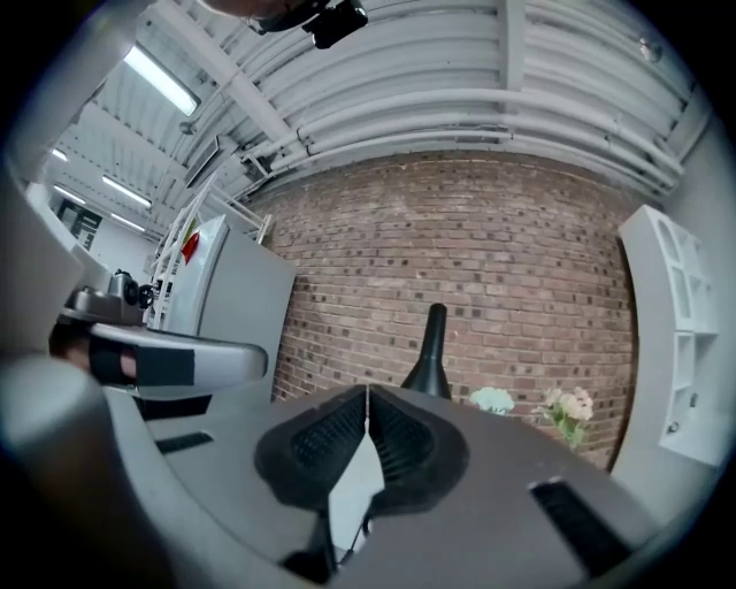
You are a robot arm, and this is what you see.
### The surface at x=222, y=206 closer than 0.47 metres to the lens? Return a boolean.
False

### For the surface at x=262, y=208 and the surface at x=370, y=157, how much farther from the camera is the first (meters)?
Around 0.34 metres

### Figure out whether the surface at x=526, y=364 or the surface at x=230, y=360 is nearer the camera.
The surface at x=230, y=360

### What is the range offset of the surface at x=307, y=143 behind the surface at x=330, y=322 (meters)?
Around 0.16 metres

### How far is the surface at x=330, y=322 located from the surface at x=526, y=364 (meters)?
Around 0.99 metres

